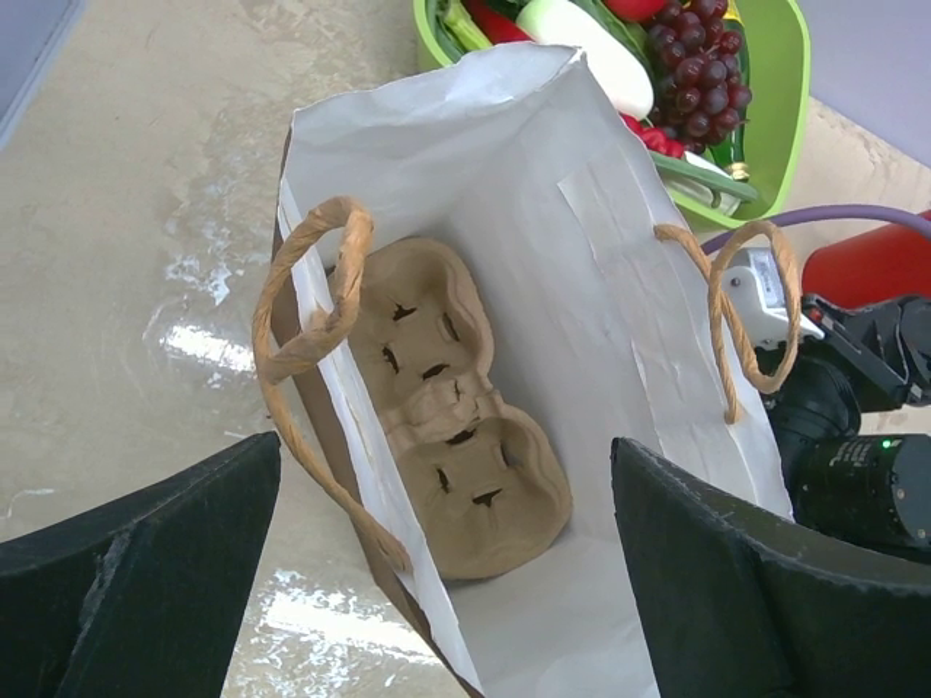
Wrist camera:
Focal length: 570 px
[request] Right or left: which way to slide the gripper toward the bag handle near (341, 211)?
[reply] Looks like left.
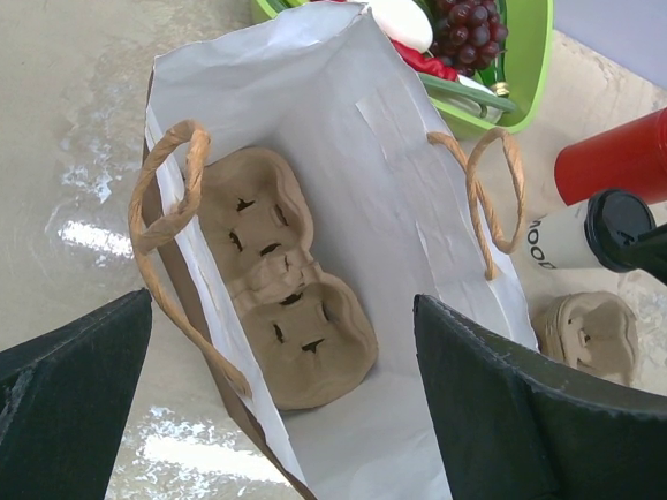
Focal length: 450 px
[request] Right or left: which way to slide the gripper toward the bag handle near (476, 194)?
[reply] Looks like right.
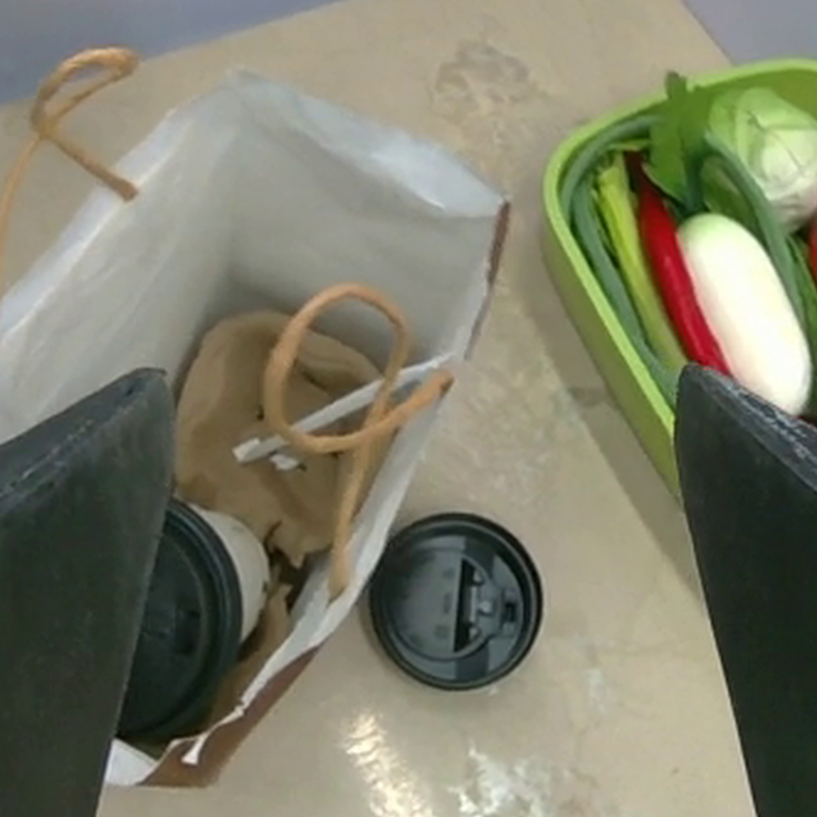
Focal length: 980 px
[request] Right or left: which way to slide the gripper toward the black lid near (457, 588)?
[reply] Looks like right.
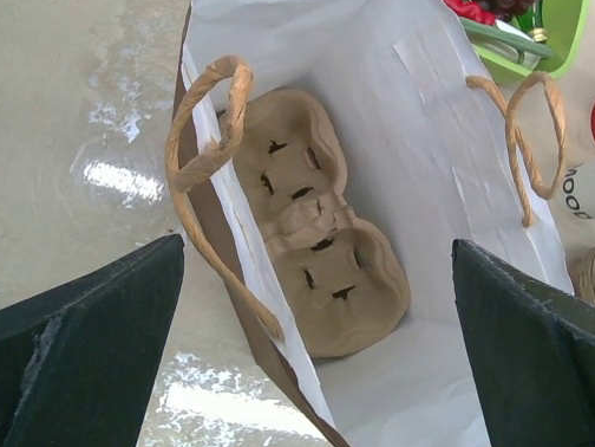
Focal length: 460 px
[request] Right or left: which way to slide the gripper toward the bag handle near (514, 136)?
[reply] Looks like right.
